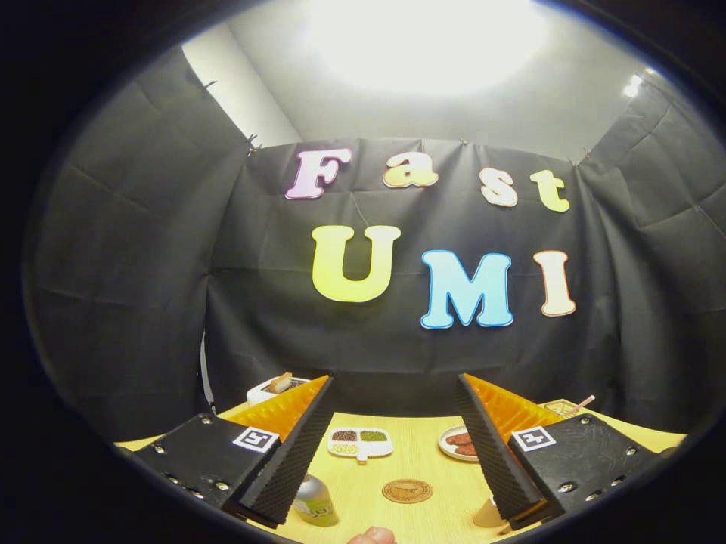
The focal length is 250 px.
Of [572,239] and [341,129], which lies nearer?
[572,239]

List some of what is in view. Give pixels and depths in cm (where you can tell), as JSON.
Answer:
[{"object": "wooden table", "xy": [421, 462], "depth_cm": 36.9}, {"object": "cup", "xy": [488, 516]}, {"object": "white toaster", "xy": [275, 387], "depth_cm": 49.2}, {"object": "round brown coaster", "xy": [407, 490]}, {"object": "tray", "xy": [567, 408], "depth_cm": 45.9}, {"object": "white plate", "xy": [457, 443], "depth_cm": 41.0}]

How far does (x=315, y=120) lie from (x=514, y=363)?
2455mm

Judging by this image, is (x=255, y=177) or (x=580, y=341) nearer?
(x=580, y=341)

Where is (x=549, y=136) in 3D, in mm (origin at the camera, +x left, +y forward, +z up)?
(-1524, 1354, 1399)

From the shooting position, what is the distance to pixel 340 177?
3.084ft

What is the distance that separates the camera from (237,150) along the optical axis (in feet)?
3.204

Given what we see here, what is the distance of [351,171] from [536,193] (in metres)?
0.803

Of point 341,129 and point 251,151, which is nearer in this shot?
point 251,151

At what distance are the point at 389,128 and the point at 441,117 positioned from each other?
45.5 cm

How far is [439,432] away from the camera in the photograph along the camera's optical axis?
0.511m

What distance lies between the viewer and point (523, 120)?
1326 mm

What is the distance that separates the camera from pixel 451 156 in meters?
0.924

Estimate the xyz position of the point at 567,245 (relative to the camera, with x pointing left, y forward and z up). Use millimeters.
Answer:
(-810, 741, 134)

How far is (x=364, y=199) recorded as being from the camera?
89.3 cm

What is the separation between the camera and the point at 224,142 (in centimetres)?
87.9

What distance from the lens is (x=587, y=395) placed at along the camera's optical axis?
542mm

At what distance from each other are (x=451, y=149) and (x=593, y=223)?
75.6 centimetres
